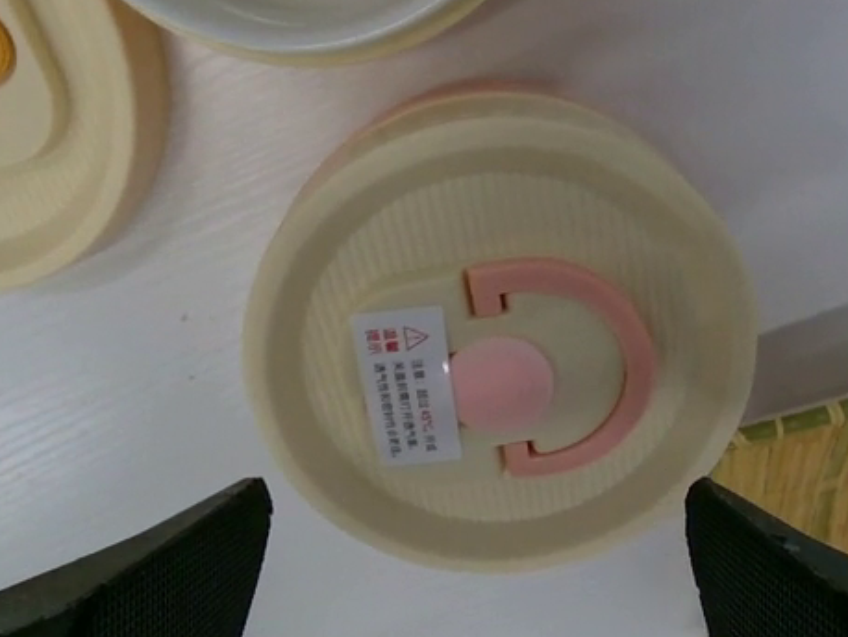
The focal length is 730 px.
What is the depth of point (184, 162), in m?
0.199
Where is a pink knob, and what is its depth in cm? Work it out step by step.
Location: (504, 382)
Endpoints: (454, 386), (554, 386)
Apparent size = 554 - 454 = 100 px
Real size ~ 2.2 cm
Distance = focal length * real size / apparent size = 730 * 2.2 / 100 = 16.1 cm
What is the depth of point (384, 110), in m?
0.194
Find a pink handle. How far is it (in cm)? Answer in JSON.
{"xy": [510, 276], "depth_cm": 15.3}
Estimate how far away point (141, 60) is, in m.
0.175
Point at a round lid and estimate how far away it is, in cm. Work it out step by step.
Location: (500, 332)
Endpoints: (322, 511), (668, 165)
Apparent size = sqrt((668 - 322)**2 + (511 - 165)**2) = 489 px
Real size ~ 11.2 cm
Distance = focal length * real size / apparent size = 730 * 11.2 / 489 = 16.7 cm
